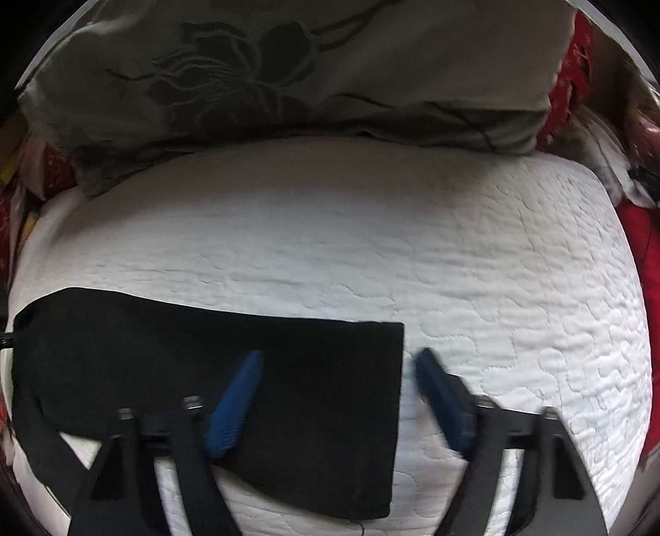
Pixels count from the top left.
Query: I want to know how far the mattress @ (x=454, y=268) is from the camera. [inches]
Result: The depth is 5.2 inches.
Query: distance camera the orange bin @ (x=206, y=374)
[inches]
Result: I can't spot any orange bin.
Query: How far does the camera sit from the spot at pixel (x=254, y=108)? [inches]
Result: Approximately 6.8 inches.
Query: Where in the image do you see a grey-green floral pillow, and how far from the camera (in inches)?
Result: (x=289, y=74), 5.5 inches
